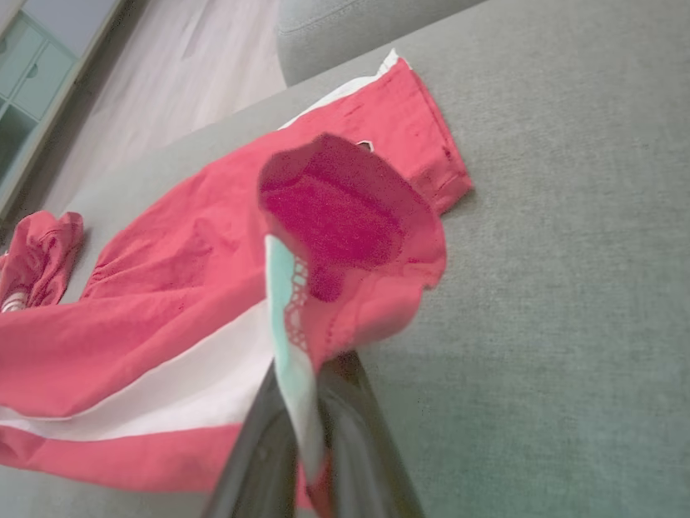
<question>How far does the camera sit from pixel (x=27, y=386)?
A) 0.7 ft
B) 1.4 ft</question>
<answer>A) 0.7 ft</answer>
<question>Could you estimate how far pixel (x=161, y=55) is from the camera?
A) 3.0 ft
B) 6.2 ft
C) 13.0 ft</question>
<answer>B) 6.2 ft</answer>
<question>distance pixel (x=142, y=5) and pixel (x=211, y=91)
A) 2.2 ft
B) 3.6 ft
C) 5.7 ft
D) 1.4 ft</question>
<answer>C) 5.7 ft</answer>
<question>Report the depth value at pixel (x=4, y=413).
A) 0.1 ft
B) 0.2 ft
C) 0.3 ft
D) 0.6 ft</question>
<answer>D) 0.6 ft</answer>
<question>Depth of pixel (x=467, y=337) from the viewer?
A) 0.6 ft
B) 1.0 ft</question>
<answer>A) 0.6 ft</answer>
